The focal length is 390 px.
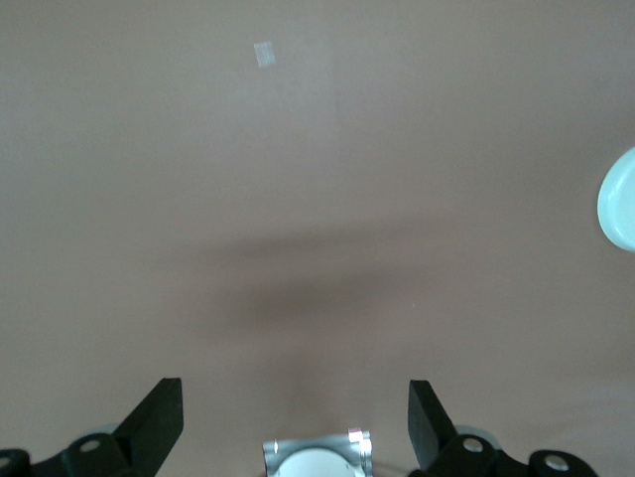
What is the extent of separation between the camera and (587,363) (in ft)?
2.244

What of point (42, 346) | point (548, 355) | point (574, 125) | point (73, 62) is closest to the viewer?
point (73, 62)

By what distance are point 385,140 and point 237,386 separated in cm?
47.7

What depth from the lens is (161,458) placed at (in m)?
0.132

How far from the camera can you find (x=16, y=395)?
2.160 feet

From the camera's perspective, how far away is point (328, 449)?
2.345ft

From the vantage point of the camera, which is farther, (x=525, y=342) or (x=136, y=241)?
(x=525, y=342)

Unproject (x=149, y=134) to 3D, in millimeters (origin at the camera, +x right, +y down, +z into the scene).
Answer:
(-245, -154, 547)

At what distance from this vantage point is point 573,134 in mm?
570

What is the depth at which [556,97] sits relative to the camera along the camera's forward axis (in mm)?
554

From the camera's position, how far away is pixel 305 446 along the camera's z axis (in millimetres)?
711

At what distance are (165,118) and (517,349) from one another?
683 mm

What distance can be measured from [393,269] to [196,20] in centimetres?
45.5

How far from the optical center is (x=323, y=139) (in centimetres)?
55.8

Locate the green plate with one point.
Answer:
[621, 201]

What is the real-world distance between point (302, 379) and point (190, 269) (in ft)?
0.881

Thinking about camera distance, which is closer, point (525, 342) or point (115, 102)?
point (115, 102)

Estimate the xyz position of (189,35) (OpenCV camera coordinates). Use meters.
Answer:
(-0.177, -0.279, 0.513)
